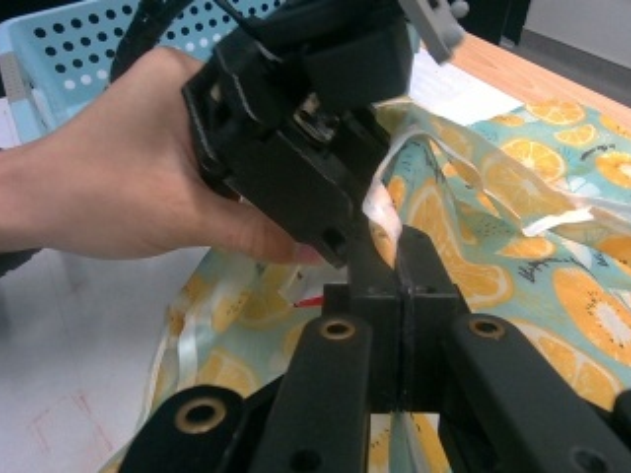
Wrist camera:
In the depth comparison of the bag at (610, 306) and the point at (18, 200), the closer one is the point at (18, 200).
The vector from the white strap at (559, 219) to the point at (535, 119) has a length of 5 inches.
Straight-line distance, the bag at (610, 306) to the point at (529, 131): 7 inches.
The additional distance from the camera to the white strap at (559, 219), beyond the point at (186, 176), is 4 inches.
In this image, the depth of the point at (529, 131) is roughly 13 inches.
